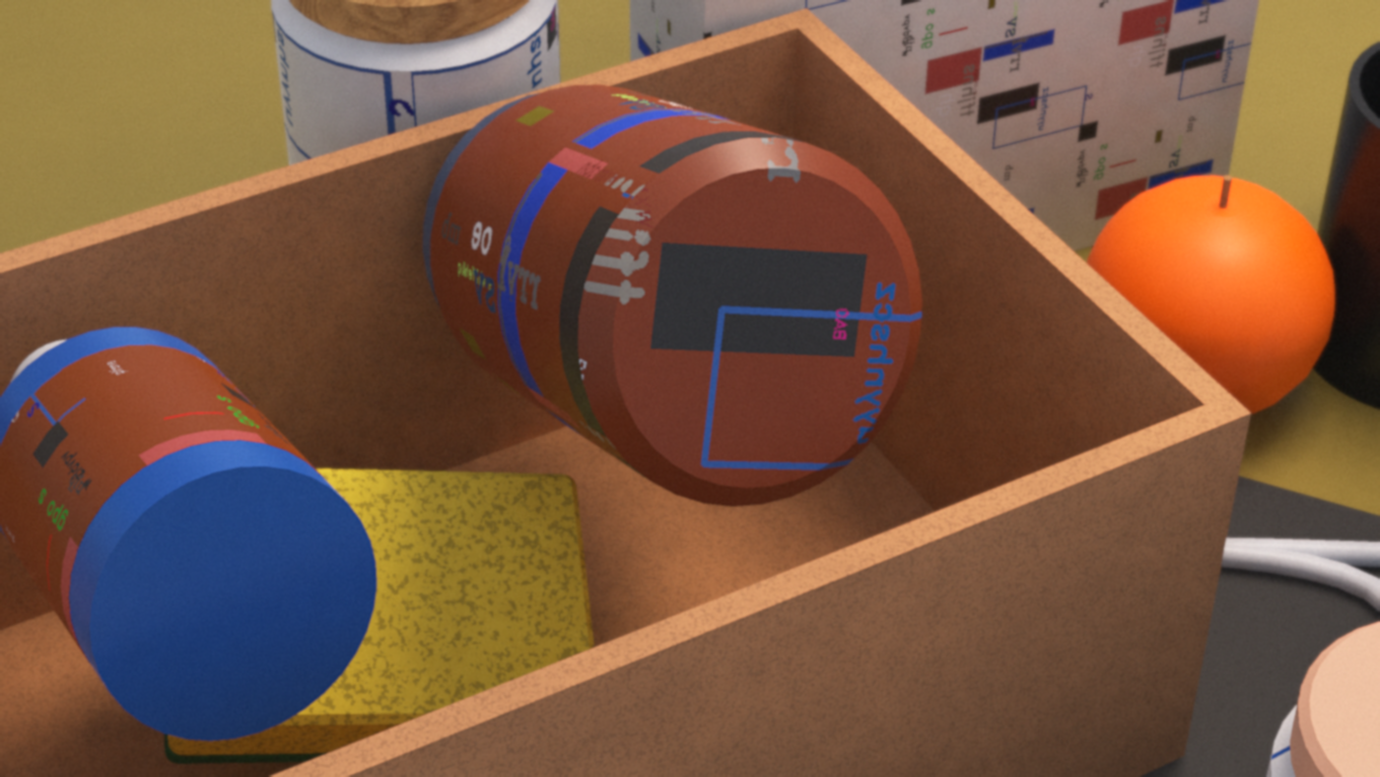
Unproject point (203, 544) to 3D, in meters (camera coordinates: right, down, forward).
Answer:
(-0.101, 0.032, 0.548)

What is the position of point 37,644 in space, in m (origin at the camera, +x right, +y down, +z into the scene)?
(-0.178, 0.070, 0.720)

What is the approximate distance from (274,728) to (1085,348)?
0.22m

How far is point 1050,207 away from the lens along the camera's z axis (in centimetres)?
84.4

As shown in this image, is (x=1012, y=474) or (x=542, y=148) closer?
(x=542, y=148)

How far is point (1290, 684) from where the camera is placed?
28.19 inches

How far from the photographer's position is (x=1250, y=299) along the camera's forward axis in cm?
75.2

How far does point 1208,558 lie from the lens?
64.6 centimetres

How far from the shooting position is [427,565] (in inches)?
26.12

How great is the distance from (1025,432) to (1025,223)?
0.198ft

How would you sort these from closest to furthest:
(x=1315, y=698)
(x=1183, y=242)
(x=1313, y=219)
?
(x=1315, y=698)
(x=1183, y=242)
(x=1313, y=219)

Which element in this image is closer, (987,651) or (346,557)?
(346,557)

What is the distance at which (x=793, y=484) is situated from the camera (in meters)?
0.61

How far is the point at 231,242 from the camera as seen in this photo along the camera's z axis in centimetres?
68.5

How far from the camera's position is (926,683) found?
616mm

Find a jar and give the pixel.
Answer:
(677, 288)

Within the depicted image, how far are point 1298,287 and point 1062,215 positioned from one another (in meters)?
0.11

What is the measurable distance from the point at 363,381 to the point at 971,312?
171 mm
